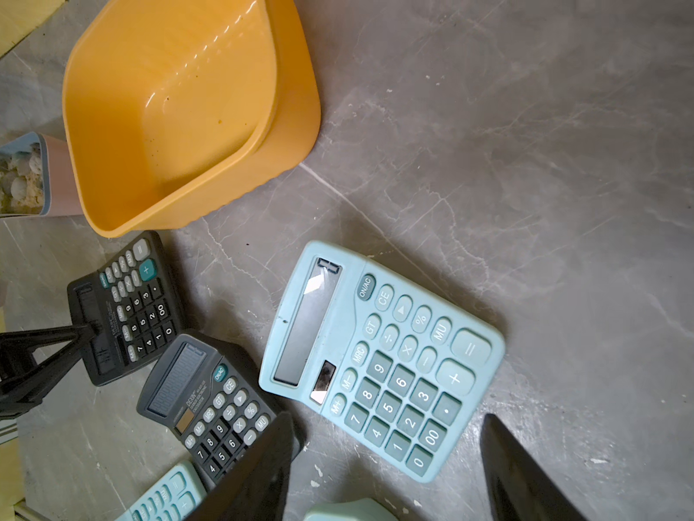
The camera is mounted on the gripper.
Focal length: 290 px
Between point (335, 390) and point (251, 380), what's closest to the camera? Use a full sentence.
Weighing point (335, 390) against point (251, 380) for camera distance, the nearer is point (335, 390).
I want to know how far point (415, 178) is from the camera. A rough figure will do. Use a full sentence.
The camera is separated from point (415, 178) by 210 millimeters.
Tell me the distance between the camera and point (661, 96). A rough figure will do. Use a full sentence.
The distance from the camera to point (661, 96) is 139 millimeters.
